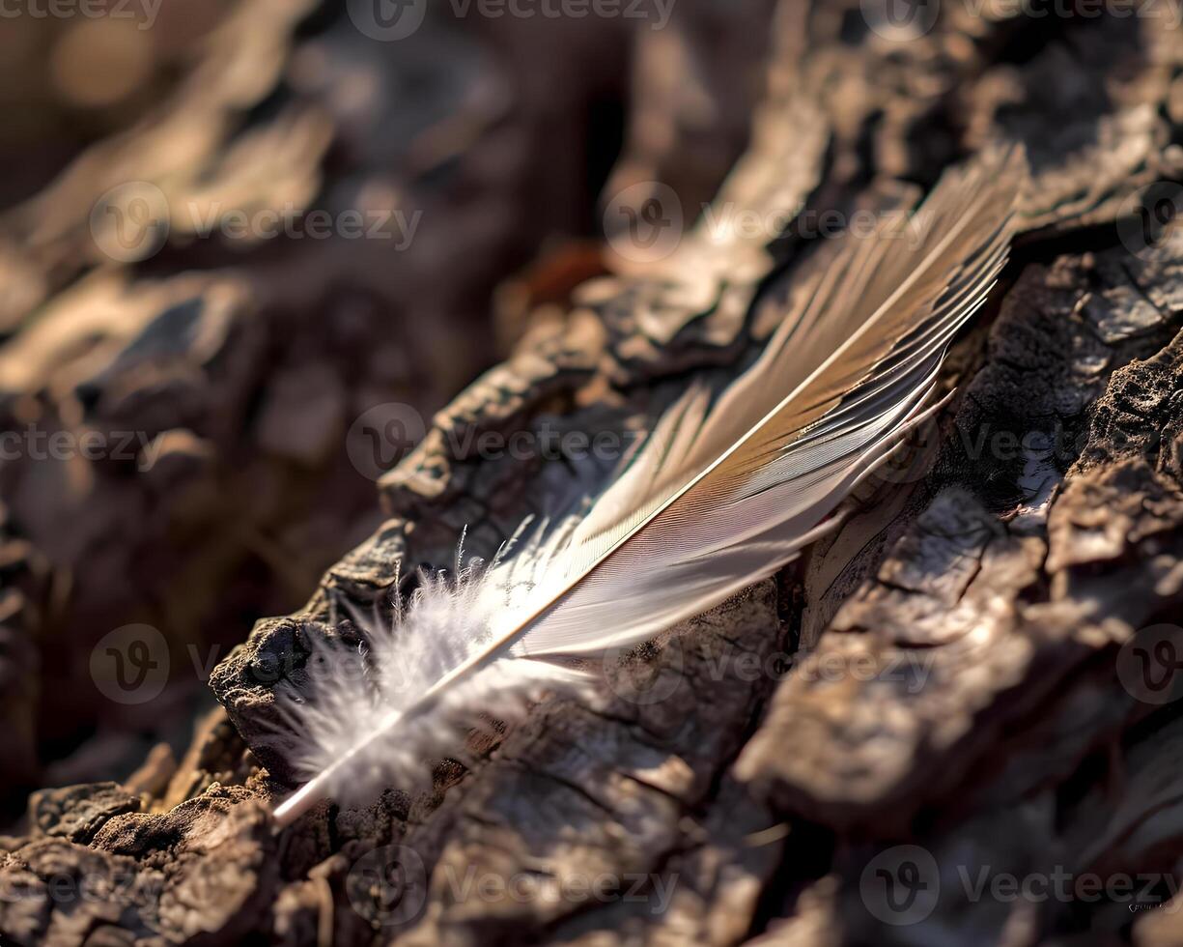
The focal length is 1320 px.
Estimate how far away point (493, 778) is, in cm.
10.3
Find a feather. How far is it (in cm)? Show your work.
Position in the image: (683, 499)
Edge pixels: (280, 824), (1026, 173)
Apparent span = √((1026 - 280)² + (824 - 173)²) = 990 px
Physical span ≈ 8.5 cm
Distance = focal length · physical span / apparent span = 1320 · 8.5 / 990 = 11.3 cm
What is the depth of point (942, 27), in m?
0.143
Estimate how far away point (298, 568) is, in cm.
14.1
